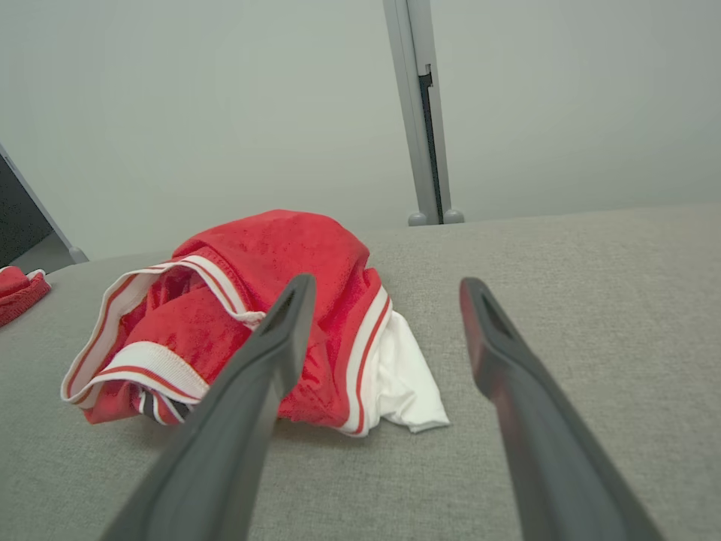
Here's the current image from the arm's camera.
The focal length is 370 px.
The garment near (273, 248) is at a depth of 27 cm.
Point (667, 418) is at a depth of 17 cm.
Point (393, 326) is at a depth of 25 cm.
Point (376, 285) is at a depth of 27 cm.
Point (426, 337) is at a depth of 26 cm.
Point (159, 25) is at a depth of 64 cm.
